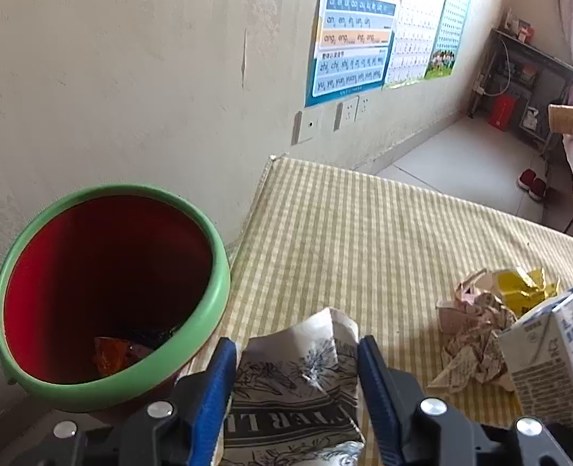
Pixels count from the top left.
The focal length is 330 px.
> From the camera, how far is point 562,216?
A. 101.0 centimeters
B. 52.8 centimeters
A
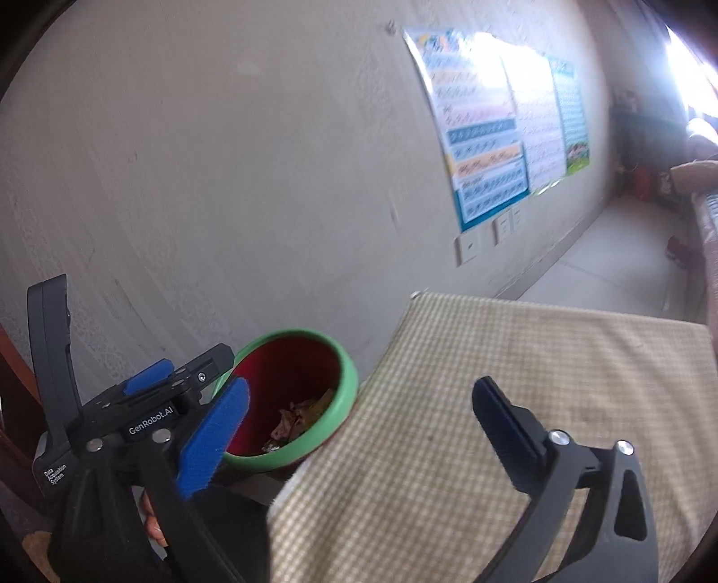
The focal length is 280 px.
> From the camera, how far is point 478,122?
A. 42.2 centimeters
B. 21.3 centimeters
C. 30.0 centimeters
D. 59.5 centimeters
D
